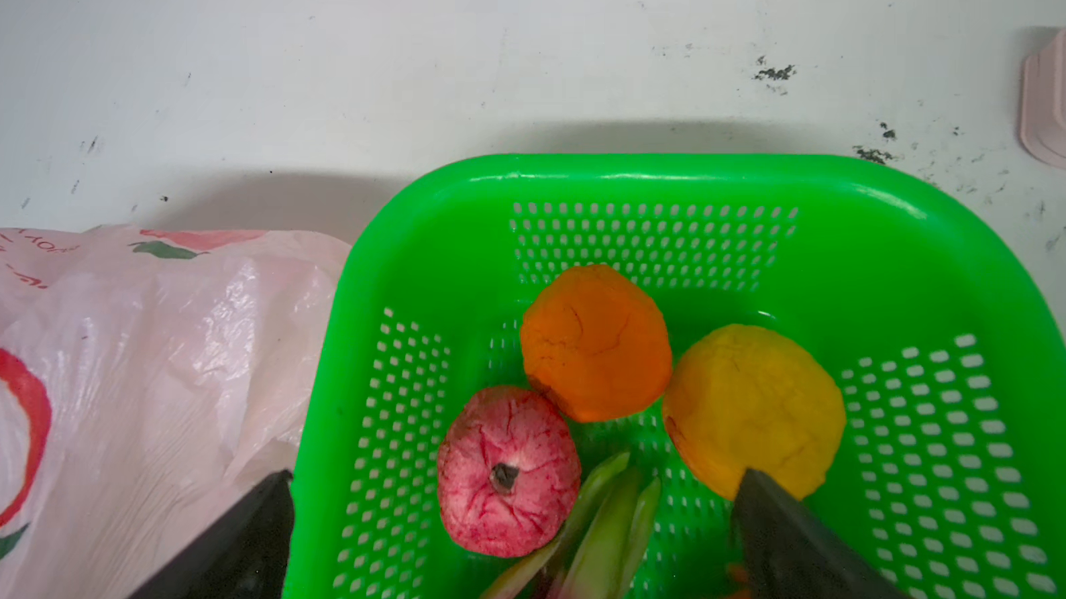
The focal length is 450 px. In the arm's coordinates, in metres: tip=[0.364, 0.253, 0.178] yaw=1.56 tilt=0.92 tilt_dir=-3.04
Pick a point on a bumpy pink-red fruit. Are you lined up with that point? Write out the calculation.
Bumpy pink-red fruit: at (506, 472)
Where the gripper would land if it went straight down: (549, 481)
Offset right in the image: about -0.017 m
Offset up in the image: about 0.004 m
Image right, in the arm's axes = (cos(yaw), sin(yaw)) = (cos(1.56), sin(1.56)) = (0.011, 1.000)
Image up, in the arm's axes = (-sin(yaw), cos(yaw)) = (-1.000, 0.011)
Move = offset right * image right + offset up * image up = -0.017 * (0.011, 1.000) + 0.004 * (-1.000, 0.011) = (-0.004, -0.017) m
Target = tip + move = (0.364, 0.253) + (-0.004, -0.017) = (0.360, 0.236) m
Length of the move = sqrt((-0.004)^2 + (-0.017)^2) = 0.017 m
Lined up (within 0.02 m)? 0.017 < 0.02, so yes
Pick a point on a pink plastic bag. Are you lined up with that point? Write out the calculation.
Pink plastic bag: at (119, 371)
Where the gripper would land if it went straight down: (549, 481)
Offset right in the image: about -0.136 m
Offset up in the image: about 0.033 m
Image right, in the arm's axes = (cos(yaw), sin(yaw)) = (cos(1.56), sin(1.56)) = (0.011, 1.000)
Image up, in the arm's axes = (-sin(yaw), cos(yaw)) = (-1.000, 0.011)
Move = offset right * image right + offset up * image up = -0.136 * (0.011, 1.000) + 0.033 * (-1.000, 0.011) = (-0.034, -0.136) m
Target = tip + move = (0.364, 0.253) + (-0.034, -0.136) = (0.330, 0.117) m
Length of the move = sqrt((-0.034)^2 + (-0.136)^2) = 0.140 m
Lined up (within 0.02 m)? 0.140 >= 0.02, so no
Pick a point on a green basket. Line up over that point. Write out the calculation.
Green basket: at (642, 175)
Where the gripper would land if it went straight down: (549, 481)
Offset right in the image: about 0.048 m
Offset up in the image: about 0.113 m
Image right, in the arm's axes = (cos(yaw), sin(yaw)) = (cos(1.56), sin(1.56)) = (0.011, 1.000)
Image up, in the arm's axes = (-sin(yaw), cos(yaw)) = (-1.000, 0.011)
Move = offset right * image right + offset up * image up = 0.048 * (0.011, 1.000) + 0.113 * (-1.000, 0.011) = (-0.112, 0.049) m
Target = tip + move = (0.364, 0.253) + (-0.112, 0.049) = (0.252, 0.302) m
Length of the move = sqrt((-0.112)^2 + 0.049^2) = 0.122 m
Lined up before moving (within 0.02 m)? 0.122 >= 0.02, so no
